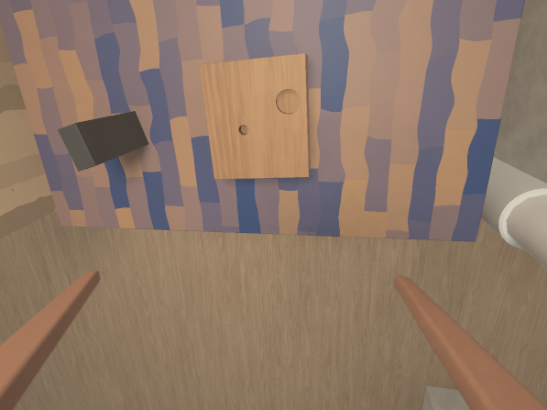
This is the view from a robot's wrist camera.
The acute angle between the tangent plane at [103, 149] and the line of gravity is 0 degrees.
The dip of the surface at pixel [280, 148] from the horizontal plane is 0 degrees.
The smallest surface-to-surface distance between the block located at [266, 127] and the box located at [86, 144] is 13cm.
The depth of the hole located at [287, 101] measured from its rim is 1cm.
